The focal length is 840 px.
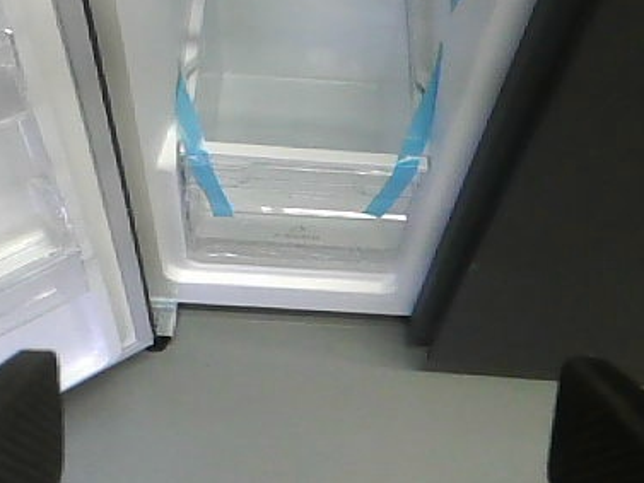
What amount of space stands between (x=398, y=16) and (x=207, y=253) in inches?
16.86

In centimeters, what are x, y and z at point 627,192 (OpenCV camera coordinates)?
(29.6, -4.8, 82.2)

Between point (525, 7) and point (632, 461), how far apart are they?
0.68 metres

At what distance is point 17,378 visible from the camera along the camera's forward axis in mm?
105

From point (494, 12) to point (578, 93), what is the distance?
11.0 cm

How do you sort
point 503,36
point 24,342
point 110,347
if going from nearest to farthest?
point 503,36 < point 24,342 < point 110,347

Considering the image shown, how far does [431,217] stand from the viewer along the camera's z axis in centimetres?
102.8

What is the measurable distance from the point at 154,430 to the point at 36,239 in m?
0.44

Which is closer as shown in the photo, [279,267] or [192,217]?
[192,217]

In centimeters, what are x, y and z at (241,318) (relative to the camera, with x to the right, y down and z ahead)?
(-11.9, 11.5, 126.5)

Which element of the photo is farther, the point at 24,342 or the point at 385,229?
the point at 385,229

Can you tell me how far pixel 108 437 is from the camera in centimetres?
116.5

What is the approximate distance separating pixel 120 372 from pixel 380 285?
1.274ft

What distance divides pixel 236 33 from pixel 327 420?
0.58 m

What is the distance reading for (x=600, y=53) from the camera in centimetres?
66.5

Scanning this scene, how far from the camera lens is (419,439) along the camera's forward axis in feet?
3.90

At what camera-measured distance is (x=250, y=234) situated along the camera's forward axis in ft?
3.71

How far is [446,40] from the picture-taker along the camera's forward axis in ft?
3.10

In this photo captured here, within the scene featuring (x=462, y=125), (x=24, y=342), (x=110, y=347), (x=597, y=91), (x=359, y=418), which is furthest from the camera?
(x=359, y=418)

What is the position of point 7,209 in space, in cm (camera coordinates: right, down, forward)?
(-28.9, -3.0, 78.0)

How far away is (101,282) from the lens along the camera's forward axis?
2.859 feet

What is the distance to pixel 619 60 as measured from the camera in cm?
67.0
